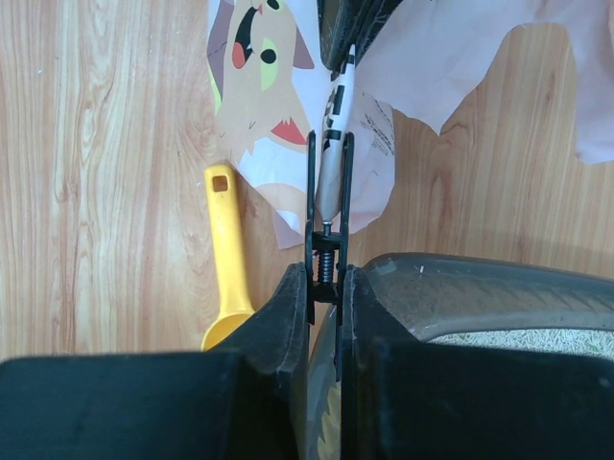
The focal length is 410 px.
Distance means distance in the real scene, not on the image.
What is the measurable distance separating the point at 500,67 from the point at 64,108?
0.35m

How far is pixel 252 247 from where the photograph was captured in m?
0.34

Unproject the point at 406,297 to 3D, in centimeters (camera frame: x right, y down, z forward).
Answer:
(6.3, 4.3, 25.9)

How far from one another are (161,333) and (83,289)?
2.80 inches

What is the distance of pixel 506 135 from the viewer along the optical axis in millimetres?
338

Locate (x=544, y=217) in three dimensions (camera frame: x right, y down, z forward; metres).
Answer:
(0.208, -0.011, 0.350)

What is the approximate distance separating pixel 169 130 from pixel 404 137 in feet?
0.62

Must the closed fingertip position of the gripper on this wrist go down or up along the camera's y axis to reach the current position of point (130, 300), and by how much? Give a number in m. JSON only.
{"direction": "down", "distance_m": 0.041}

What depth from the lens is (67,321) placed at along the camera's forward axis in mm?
345

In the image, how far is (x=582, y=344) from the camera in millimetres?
352

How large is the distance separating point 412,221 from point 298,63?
0.19 meters

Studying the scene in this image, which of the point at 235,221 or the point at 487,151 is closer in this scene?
the point at 235,221

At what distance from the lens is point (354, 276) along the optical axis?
13.2 cm

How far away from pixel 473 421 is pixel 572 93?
15.53 inches

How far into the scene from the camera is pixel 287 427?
2.91 inches

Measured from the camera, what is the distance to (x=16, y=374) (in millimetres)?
34

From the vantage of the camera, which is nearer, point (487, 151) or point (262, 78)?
point (262, 78)

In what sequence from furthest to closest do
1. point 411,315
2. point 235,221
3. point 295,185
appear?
point 235,221
point 411,315
point 295,185

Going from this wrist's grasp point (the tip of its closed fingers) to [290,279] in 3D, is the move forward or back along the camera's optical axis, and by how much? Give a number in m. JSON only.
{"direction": "back", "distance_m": 0.018}

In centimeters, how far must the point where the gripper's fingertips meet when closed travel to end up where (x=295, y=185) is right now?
6.7

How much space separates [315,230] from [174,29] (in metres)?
0.25

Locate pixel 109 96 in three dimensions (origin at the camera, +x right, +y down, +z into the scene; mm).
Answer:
(-151, -103, 320)

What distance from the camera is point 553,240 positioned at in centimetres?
35.4

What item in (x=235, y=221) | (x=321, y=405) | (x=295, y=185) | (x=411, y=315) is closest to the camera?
(x=295, y=185)

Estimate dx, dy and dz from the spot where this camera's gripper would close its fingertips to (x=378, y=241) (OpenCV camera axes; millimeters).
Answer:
(60, -7, 197)

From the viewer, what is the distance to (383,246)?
13.69 inches

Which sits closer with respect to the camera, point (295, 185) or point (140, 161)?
point (295, 185)
